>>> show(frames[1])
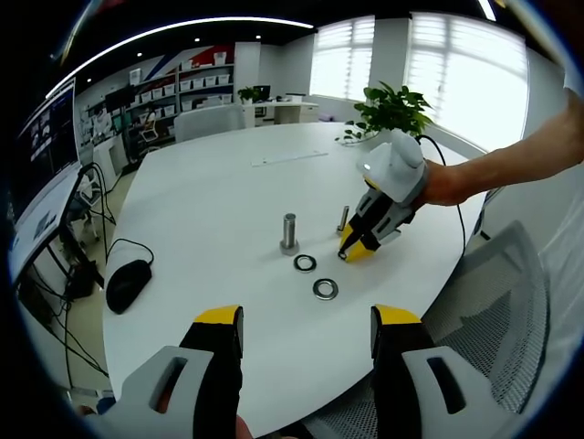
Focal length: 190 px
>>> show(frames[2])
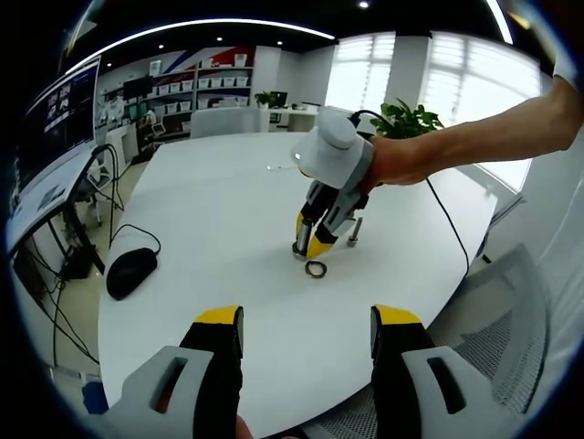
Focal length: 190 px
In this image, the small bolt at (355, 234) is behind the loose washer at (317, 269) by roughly 51 millimetres.
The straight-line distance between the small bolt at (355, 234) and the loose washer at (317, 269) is 106 millimetres.
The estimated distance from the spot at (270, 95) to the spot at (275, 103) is 245 millimetres.
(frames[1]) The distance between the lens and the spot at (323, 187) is 495 millimetres.
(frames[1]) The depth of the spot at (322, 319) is 229 millimetres.
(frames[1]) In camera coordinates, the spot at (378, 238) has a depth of 257 millimetres.
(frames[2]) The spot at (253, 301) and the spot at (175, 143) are 987 millimetres apart.
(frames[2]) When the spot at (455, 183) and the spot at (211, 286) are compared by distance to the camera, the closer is the spot at (211, 286).
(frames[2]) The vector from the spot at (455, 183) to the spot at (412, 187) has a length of 625 millimetres.
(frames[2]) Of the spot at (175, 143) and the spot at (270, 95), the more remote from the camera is the spot at (270, 95).
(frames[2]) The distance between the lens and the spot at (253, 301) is 241 millimetres.
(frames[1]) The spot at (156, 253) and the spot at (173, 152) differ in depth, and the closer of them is the spot at (156, 253).
